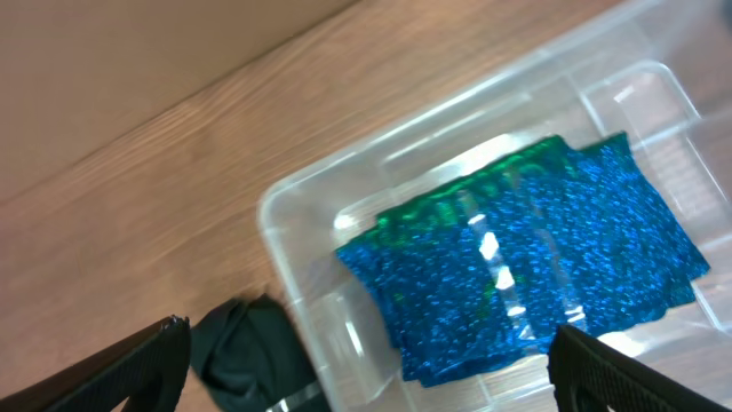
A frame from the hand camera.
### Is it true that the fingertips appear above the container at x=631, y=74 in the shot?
No

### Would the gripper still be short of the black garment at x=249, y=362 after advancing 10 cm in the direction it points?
Yes

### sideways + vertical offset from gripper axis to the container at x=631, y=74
25.0 cm to the right, 3.2 cm up

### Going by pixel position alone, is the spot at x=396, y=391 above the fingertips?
No

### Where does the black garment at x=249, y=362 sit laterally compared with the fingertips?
12.2 cm to the left

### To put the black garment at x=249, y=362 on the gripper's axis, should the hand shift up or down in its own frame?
Down

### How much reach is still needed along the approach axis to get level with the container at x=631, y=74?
About 29.9 cm

